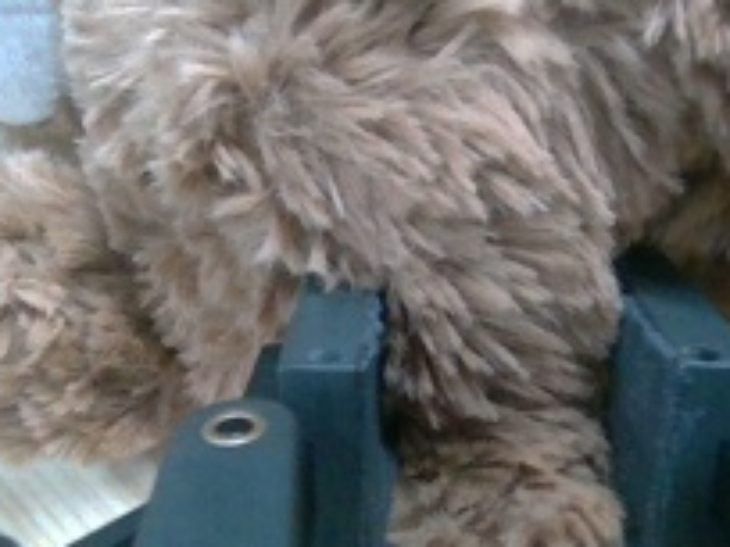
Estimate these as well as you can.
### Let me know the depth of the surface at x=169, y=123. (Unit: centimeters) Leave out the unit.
8.8

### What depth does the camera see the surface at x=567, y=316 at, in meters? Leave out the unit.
0.082

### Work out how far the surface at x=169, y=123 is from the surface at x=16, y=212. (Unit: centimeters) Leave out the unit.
5.3

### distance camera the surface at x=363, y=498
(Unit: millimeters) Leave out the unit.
75

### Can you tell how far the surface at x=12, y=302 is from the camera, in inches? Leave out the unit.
5.0

